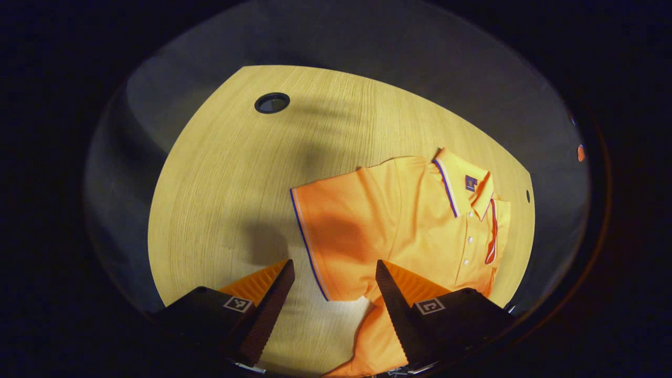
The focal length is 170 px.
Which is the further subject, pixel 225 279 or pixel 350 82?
pixel 350 82

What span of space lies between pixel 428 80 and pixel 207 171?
1.414 feet

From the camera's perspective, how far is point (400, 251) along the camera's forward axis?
0.185 meters

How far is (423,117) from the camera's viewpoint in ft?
0.865

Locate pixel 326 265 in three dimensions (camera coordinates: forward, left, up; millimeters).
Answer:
(166, 10, -90)

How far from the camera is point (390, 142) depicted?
0.229 m

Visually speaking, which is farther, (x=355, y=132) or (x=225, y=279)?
(x=355, y=132)

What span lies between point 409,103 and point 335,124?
0.179 m

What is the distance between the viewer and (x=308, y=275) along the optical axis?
16.5 centimetres

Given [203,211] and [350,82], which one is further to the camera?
[350,82]

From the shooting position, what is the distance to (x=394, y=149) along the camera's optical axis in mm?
226

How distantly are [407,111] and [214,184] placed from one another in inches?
13.35

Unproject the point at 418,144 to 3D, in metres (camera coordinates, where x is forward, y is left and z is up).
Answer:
(0.239, -0.134, 0.089)

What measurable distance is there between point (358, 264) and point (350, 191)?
9.7cm

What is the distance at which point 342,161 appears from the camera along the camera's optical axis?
207 mm

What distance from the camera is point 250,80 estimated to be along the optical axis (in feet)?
0.759

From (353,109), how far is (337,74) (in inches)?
4.94

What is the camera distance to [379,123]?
23.7 centimetres

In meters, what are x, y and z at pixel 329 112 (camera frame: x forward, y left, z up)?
(0.228, 0.009, 0.138)

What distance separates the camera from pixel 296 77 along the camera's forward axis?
24.4 centimetres

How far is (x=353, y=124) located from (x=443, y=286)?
0.315 m
